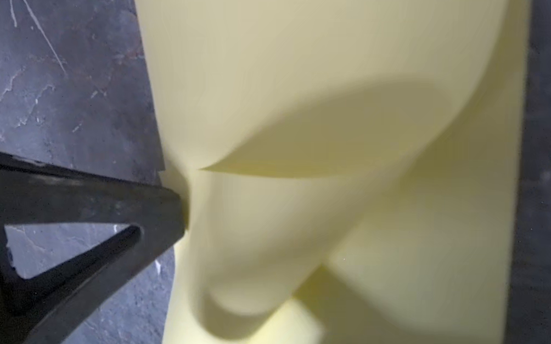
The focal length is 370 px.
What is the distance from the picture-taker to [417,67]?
0.077 m

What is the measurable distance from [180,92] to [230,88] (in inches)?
0.90

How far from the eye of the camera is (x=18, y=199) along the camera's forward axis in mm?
89

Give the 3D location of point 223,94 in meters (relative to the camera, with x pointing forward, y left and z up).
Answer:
(0.104, 0.016, 0.021)

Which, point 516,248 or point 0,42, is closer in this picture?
point 516,248

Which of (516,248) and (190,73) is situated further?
(190,73)

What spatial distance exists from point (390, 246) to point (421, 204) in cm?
1.2

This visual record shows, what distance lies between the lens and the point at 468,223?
0.264 ft

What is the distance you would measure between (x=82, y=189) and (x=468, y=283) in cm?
9.7

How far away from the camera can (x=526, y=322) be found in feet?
0.261

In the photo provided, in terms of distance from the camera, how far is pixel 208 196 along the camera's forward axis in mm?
111

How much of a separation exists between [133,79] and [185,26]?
0.034m

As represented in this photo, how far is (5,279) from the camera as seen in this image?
0.108m

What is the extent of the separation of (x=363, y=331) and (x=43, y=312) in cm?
9.1

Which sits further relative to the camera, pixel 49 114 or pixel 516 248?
pixel 49 114

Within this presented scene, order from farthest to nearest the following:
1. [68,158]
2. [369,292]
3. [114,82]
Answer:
[68,158] > [114,82] > [369,292]

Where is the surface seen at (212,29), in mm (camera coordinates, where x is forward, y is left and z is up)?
(100, 18, 37)

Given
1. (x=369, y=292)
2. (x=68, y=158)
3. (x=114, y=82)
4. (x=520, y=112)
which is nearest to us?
(x=520, y=112)

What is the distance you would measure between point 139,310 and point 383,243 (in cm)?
11.9

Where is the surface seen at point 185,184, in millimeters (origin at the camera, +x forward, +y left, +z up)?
(125, 32, -4)

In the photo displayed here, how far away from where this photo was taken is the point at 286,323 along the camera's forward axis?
114 mm

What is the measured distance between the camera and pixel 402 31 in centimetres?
7.6

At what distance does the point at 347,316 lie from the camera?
10.1 centimetres
